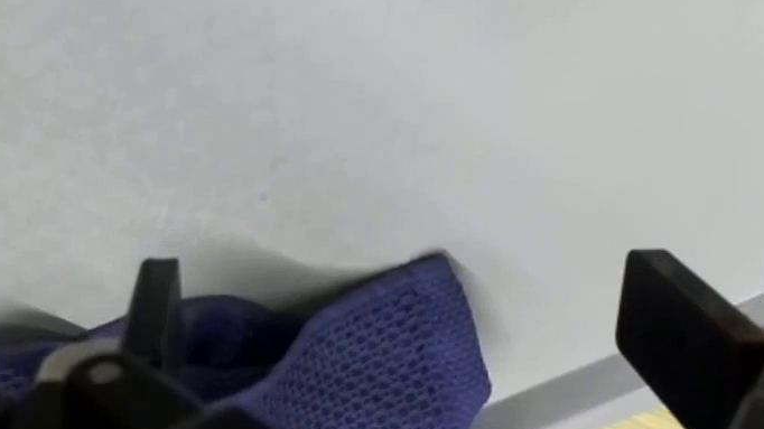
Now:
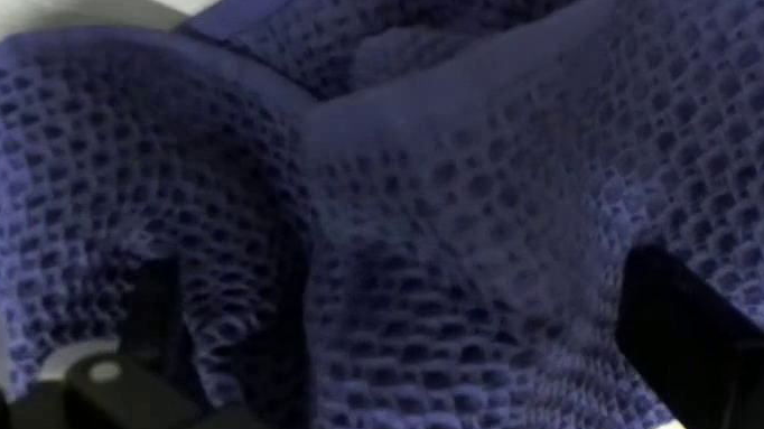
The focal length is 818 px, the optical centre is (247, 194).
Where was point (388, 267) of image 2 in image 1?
out of view
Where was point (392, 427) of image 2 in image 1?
out of view
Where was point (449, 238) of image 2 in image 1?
out of view
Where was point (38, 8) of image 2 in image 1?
[5, 323]
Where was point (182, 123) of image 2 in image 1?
hidden
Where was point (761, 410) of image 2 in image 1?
on the gripper
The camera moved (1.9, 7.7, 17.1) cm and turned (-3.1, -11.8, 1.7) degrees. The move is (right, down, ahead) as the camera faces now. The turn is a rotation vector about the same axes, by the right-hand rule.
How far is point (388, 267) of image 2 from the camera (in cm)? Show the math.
Match in image 1: out of view, so can't triangulate
Estimated depth ≈ 13.4 cm
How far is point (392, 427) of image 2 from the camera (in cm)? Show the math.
Match in image 1: out of view, so can't triangulate
Estimated depth ≈ 12.7 cm
